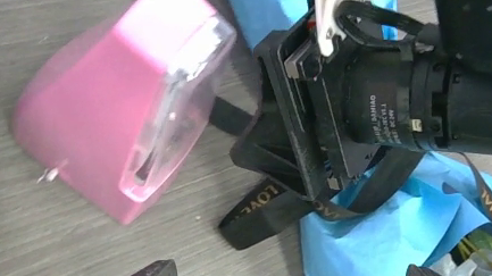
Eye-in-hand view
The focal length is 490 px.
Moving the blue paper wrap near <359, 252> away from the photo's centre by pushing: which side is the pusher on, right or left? left
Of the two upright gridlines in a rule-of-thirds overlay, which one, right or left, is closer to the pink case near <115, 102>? left
